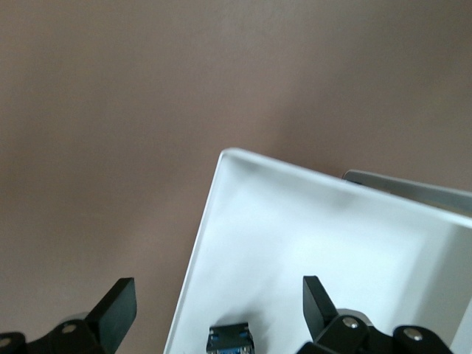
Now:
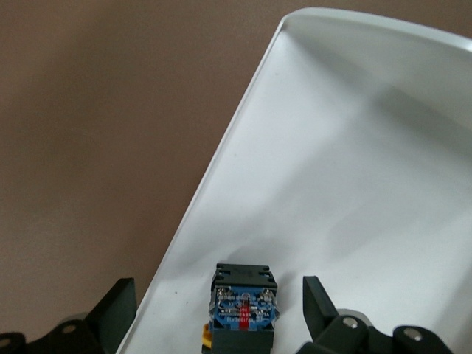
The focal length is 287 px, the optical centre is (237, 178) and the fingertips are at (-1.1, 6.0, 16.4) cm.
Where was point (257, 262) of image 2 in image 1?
[238, 321]
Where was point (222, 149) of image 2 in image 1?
[199, 241]
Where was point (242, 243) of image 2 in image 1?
[226, 310]
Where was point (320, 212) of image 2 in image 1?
[280, 277]
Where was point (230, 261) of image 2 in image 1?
[218, 324]
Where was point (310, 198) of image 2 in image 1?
[270, 268]
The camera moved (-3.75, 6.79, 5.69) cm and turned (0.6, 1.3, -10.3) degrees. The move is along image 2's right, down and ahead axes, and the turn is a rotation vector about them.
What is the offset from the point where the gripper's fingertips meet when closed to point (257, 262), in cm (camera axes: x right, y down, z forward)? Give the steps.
In image 1: (238, 321)
Lens distortion: small
Corrected for the turn = (238, 321) rotated by (-0.6, -1.3, 10.3) degrees = (205, 322)
Parallax in y = 322 - 262 = 60 px
Pixels from centre = 322 - 178 = 144 px
Depth = (focal length × move down - pixels from centre × move ahead) / parallax = (287 × 6.79 - 144 × 5.69) / 60 = (1948.73 - 819.36) / 60 = 1129.37 / 60 = 18.8 cm
Right of the camera = (x - centre x) × depth / focal length = (257 - 237) × 18.8 / 287 = 1.3 cm
Down from the camera = (y - centre y) × depth / focal length = (262 - 178) × 18.8 / 287 = 5.5 cm
Offset = (right, down, depth) - fingertips = (1.3, 5.5, 18.8) - (-1.1, 6.0, 16.4) = (2.4, -0.5, 2.4) cm
Between the fingers? no
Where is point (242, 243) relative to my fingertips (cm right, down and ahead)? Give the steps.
In image 1: (226, 310)
Lens distortion: small
Corrected for the turn = (226, 310) rotated by (-0.6, -1.3, 10.3) degrees = (196, 309)
Parallax in y = 309 - 243 = 66 px
Pixels from centre = 309 - 178 = 131 px
Depth = (focal length × move down - pixels from centre × move ahead) / parallax = (287 × 6.79 - 131 × 5.69) / 66 = (1948.73 - 745.39) / 66 = 1203.34 / 66 = 18.2 cm
Right of the camera = (x - centre x) × depth / focal length = (242 - 237) × 18.2 / 287 = 0.3 cm
Down from the camera = (y - centre y) × depth / focal length = (243 - 178) × 18.2 / 287 = 4.1 cm
Offset = (right, down, depth) - fingertips = (0.3, 4.1, 18.2) - (-1.1, 6.0, 16.4) = (1.4, -1.9, 1.8) cm
Between the fingers? no
